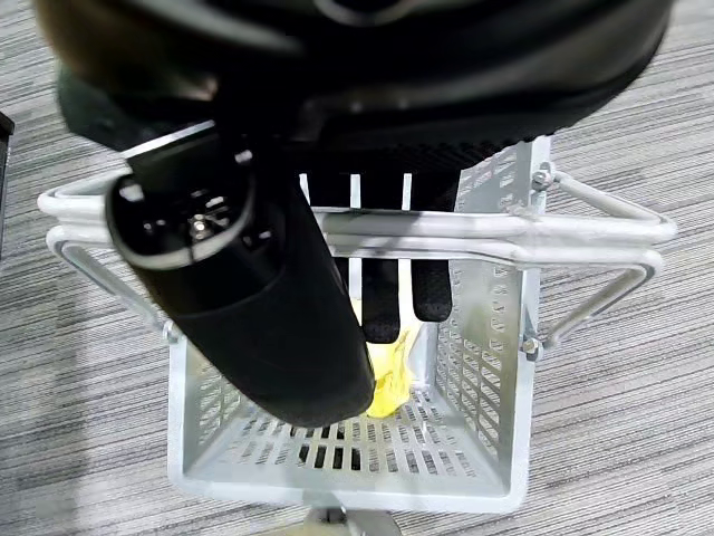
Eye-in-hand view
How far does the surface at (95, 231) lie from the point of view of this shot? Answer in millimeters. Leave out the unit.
111
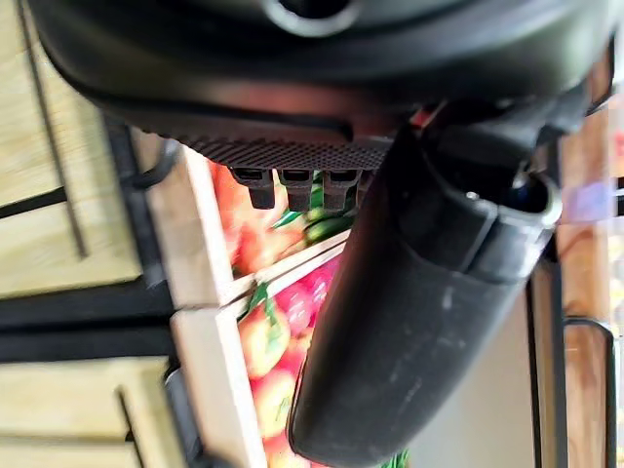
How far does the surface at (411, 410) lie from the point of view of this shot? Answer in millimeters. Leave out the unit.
63
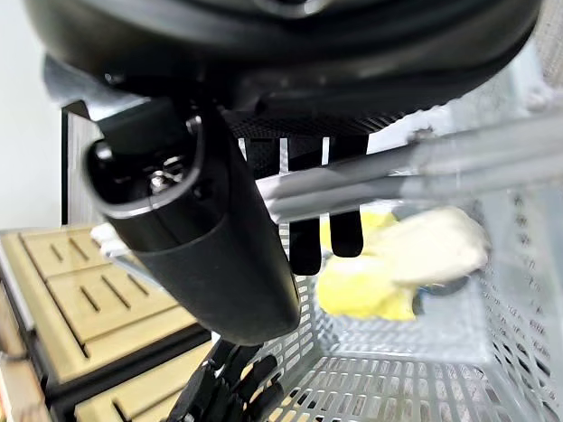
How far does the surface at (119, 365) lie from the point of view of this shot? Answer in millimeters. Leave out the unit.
829
